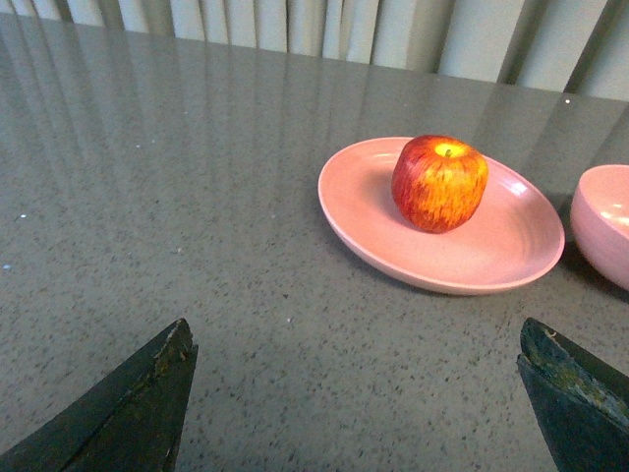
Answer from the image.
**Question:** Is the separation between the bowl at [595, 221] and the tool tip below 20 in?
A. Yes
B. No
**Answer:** A

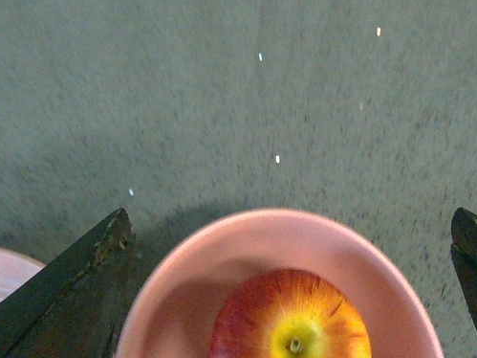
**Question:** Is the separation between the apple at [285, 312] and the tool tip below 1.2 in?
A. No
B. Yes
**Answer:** A

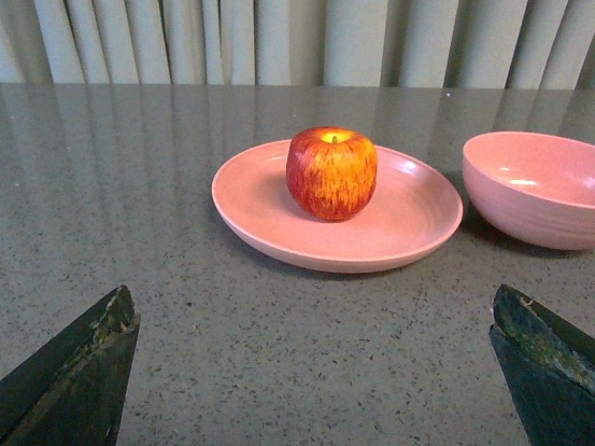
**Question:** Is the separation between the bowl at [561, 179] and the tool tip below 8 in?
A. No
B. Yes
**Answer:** A

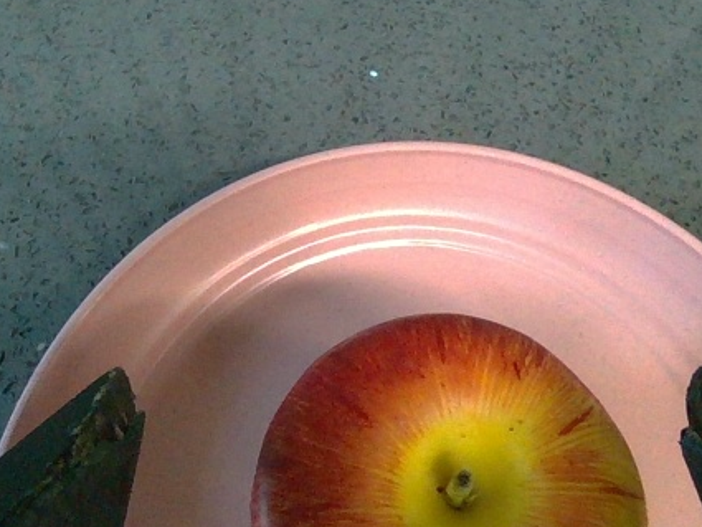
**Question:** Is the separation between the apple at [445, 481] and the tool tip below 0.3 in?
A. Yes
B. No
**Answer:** B

